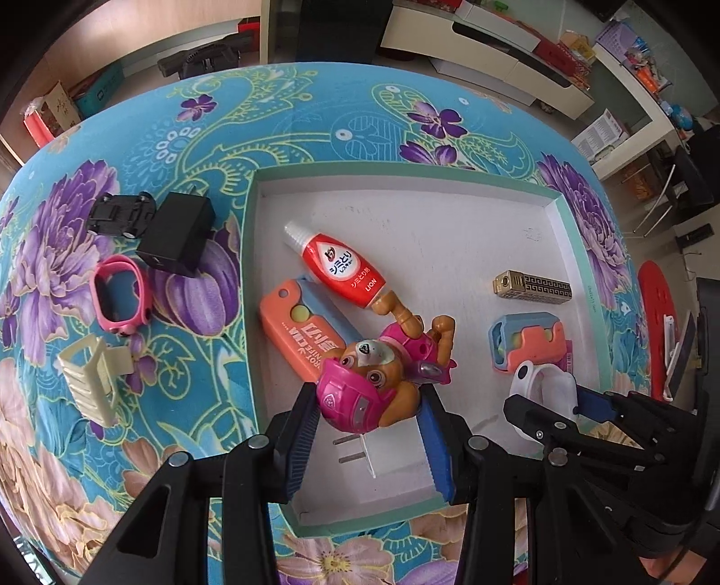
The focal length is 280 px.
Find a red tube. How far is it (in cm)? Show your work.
Position in the image: (337, 266)
Opposite edges: (318, 278), (345, 244)
Span in the image = sqrt((345 - 318)**2 + (278 - 244)**2) = 43 px
Real span ~ 2.6 cm
Distance from the camera = focal length * real span / span in the image = 280 * 2.6 / 43 = 16.9 cm
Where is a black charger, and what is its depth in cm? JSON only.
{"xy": [177, 239], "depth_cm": 13.9}
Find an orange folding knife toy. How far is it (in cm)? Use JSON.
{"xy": [305, 333], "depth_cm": 14.7}
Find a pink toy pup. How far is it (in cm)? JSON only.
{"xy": [373, 383], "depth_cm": 10.4}
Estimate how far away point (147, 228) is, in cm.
13.5
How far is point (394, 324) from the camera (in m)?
0.13
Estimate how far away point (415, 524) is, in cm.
15.5
